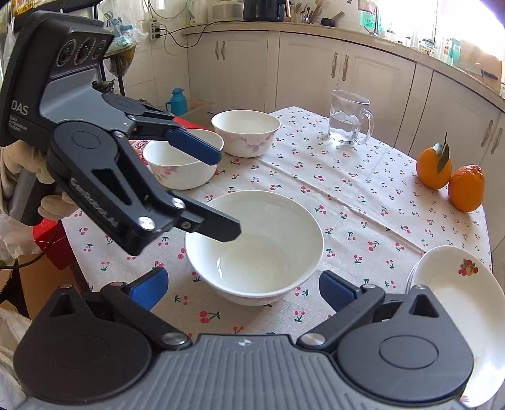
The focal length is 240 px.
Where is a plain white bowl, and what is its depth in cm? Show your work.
Position in the image: (240, 138)
Edges: (218, 133), (274, 133)
Span in pixels = 274 - 218 = 56 px
Actual span ≈ 8.1 cm
Depth = focal length · actual span / span in pixels = 240 · 8.1 / 56 = 34.7 cm
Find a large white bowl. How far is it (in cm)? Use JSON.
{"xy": [176, 170], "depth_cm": 26.4}
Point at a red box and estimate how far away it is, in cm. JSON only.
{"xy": [60, 254], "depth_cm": 31.2}
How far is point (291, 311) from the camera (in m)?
0.193
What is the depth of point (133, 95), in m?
1.397
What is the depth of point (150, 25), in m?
1.111
